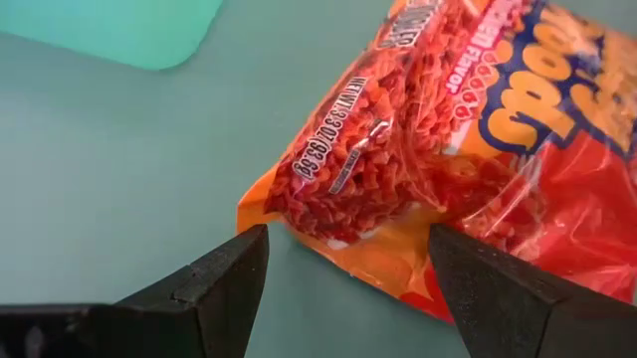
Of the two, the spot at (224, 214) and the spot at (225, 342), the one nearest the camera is the spot at (225, 342).
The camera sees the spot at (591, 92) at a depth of 99mm.
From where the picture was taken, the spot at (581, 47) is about 104mm away.
